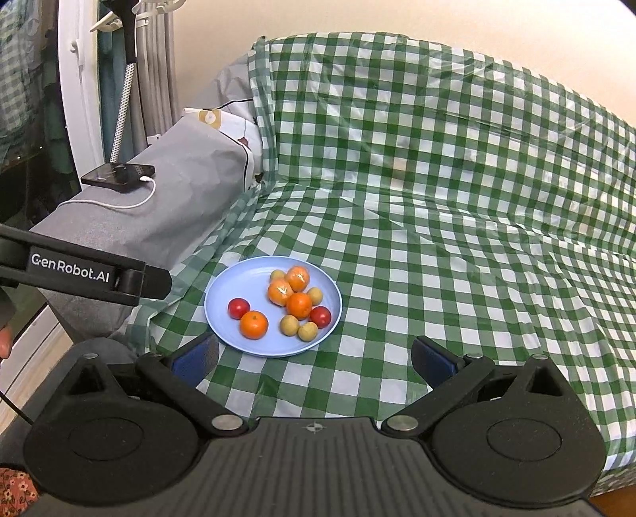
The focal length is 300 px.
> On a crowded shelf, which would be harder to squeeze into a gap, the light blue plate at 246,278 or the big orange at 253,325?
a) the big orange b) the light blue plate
b
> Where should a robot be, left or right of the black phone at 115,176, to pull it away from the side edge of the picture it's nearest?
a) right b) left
a
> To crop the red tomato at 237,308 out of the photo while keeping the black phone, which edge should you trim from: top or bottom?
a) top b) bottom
b
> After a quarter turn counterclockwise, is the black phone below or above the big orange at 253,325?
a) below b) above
a
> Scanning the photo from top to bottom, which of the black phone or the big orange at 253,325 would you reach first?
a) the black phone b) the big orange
a
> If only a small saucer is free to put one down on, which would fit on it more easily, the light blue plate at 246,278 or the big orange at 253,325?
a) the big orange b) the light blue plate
a
